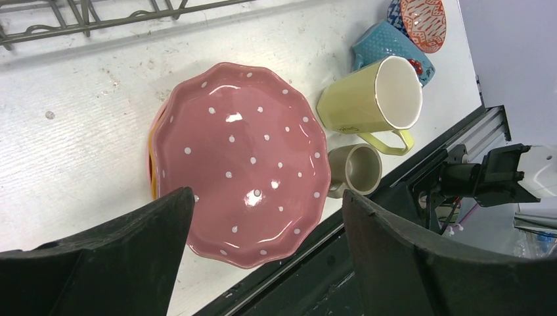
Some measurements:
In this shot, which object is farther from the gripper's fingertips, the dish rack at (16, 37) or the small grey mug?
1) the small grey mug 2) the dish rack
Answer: 1
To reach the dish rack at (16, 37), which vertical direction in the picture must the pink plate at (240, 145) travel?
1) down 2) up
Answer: 2
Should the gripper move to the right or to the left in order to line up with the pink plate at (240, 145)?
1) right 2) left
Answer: 2
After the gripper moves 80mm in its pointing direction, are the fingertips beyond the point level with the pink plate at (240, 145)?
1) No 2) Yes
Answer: 1
